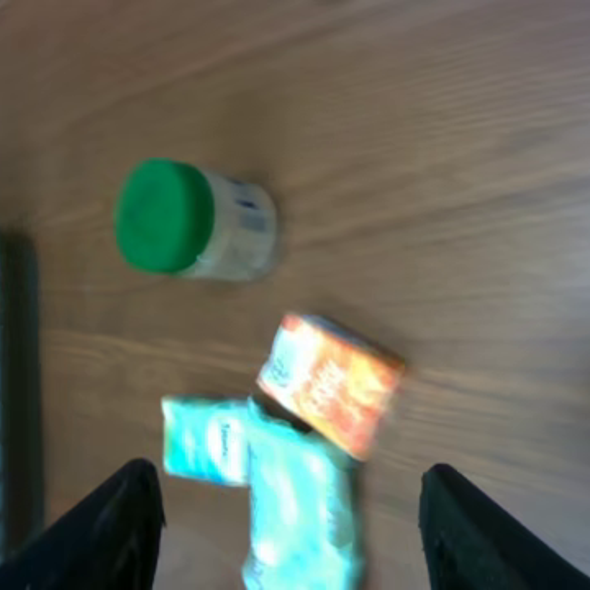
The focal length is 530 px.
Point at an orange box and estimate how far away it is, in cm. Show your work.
Position in the image: (330, 377)
Edges: (272, 352), (384, 412)
Apparent span = √((384 - 272)² + (412 - 352)²) = 127 px
Physical span ≈ 7.6 cm
Depth = focal length · physical span / apparent span = 530 · 7.6 / 127 = 31.7 cm
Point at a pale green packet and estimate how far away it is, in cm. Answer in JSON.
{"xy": [305, 556], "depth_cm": 30.2}
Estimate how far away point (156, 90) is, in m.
0.438
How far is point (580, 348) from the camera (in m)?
0.242
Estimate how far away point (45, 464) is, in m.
0.531
